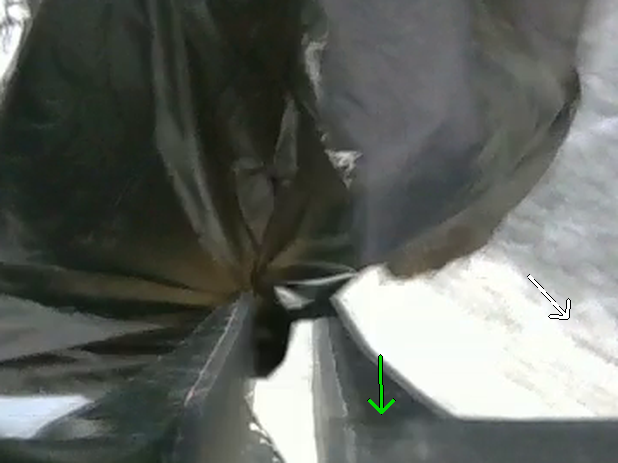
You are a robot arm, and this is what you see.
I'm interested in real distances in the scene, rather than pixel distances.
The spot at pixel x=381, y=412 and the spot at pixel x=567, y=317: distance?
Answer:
26.0cm
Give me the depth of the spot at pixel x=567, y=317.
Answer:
31.5cm
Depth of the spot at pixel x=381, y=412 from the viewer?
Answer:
8.1cm
